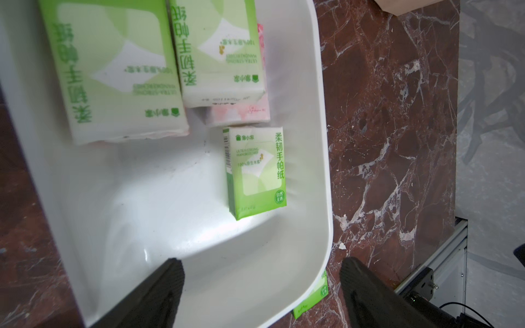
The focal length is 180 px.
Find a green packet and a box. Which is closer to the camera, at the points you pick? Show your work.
Green packet: at (254, 146), depth ≈ 15.6 cm
Box: at (112, 48), depth ≈ 8.6 cm
Compare the depths: 8.6 < 15.6
Answer: box
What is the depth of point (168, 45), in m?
0.097
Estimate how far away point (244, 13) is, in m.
0.113
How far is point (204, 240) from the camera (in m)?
0.173
